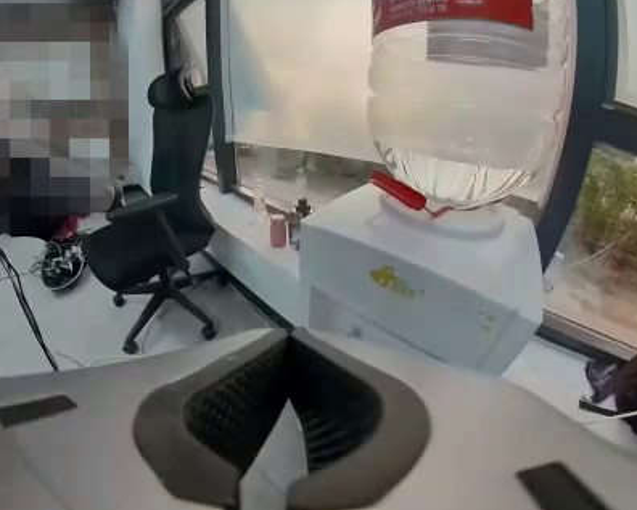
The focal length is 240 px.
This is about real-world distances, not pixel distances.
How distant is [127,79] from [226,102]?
64.16 inches

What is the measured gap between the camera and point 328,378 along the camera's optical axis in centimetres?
9.2

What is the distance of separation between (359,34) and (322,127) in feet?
1.352

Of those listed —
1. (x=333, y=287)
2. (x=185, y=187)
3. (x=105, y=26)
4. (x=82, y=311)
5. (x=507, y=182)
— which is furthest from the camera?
(x=105, y=26)

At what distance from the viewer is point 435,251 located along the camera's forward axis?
10.18 inches

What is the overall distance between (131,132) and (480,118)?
129.15 inches

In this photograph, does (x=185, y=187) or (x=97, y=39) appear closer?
(x=185, y=187)

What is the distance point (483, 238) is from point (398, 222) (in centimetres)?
10.9

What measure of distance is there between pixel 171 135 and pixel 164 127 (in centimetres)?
8.4

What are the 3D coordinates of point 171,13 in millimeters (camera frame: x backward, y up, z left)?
(-1177, 1972, 1212)

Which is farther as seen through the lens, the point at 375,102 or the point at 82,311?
the point at 82,311

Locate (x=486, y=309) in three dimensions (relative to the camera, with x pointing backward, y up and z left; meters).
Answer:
(-0.215, -0.057, -0.160)

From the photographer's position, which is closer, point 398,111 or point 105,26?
point 398,111

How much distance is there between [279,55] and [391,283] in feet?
3.942

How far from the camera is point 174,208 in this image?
39.04 inches

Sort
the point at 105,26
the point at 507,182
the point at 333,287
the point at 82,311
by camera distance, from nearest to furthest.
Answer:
the point at 507,182, the point at 333,287, the point at 82,311, the point at 105,26

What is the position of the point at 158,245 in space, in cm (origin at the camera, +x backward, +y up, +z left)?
(-84.5, 1.8, 62.8)

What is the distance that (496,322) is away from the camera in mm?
214

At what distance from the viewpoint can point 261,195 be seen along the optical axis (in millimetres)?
1227

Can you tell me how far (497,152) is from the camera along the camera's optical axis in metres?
0.196

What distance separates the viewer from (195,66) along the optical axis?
1353 mm

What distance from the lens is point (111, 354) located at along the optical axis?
931 mm

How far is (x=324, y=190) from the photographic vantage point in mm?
1163
